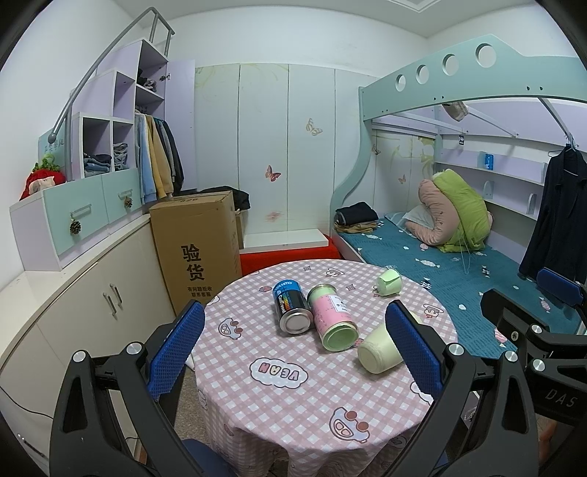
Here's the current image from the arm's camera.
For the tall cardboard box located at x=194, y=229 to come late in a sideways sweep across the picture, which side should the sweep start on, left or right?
Right.
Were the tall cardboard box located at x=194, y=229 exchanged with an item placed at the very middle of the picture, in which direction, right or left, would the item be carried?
Left.
